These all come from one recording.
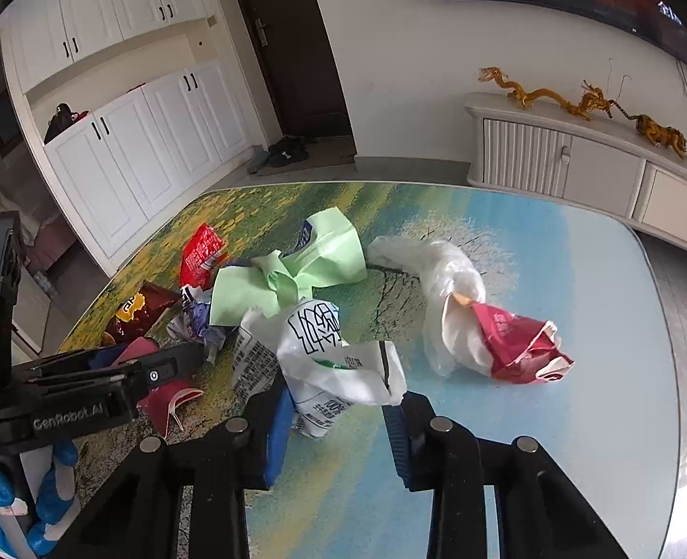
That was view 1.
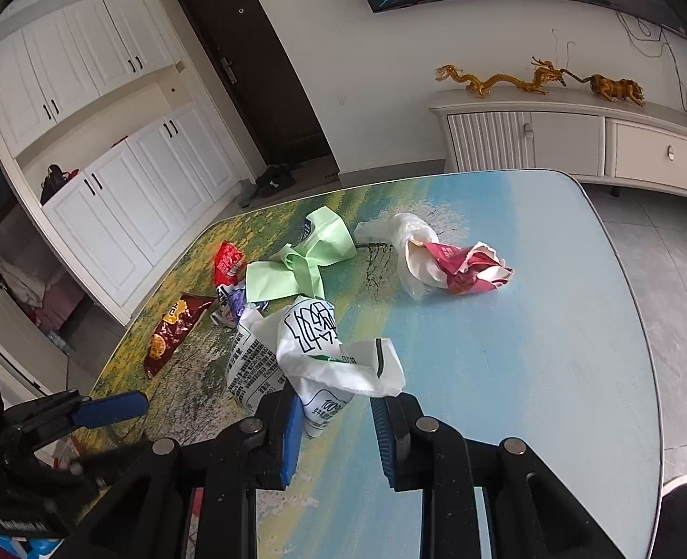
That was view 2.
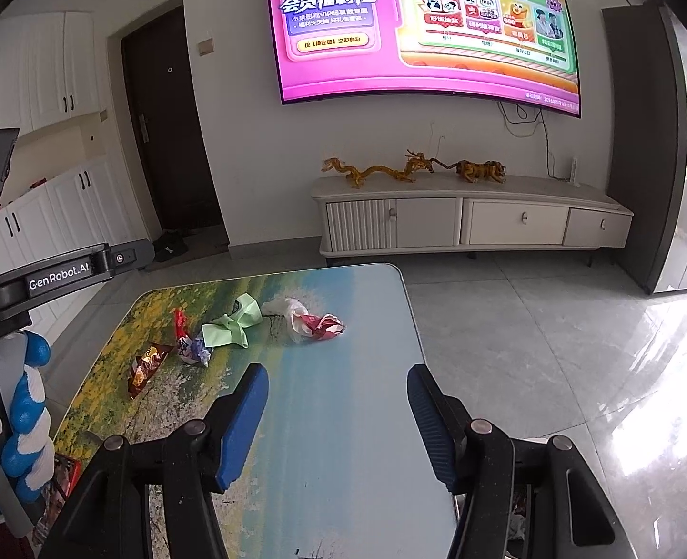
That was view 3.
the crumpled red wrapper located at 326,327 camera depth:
392 mm.
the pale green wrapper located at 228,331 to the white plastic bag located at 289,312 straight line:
95 mm.
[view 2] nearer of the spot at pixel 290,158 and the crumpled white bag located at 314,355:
The crumpled white bag located at 314,355.
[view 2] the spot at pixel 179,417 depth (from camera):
201 mm.
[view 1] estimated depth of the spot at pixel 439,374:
137 mm.
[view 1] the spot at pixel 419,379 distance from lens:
139 mm.
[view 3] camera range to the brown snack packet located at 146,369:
353 mm.
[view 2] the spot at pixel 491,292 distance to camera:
182 mm.
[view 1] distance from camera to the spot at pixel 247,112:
1926 mm.
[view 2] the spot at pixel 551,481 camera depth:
48 mm.
